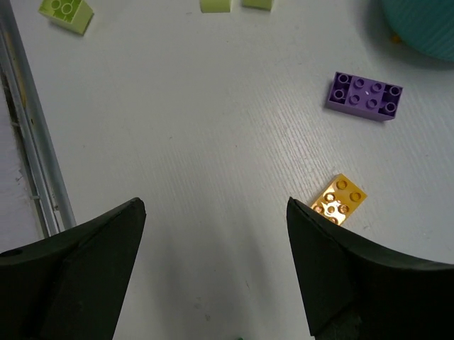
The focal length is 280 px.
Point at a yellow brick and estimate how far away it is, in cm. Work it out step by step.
Location: (339, 200)
Endpoints: (325, 189), (352, 212)
Size in the image = sqrt((352 - 325)**2 + (212 - 189)**2) = 35 px
Real size ~ 3.2 cm
Depth = focal length * real size / size in the image = 280 * 3.2 / 35 = 25.6 cm
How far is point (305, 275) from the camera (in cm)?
11.9
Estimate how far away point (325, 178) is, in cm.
27.7
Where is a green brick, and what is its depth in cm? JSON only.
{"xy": [72, 14], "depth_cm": 30.9}
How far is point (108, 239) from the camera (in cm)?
10.6
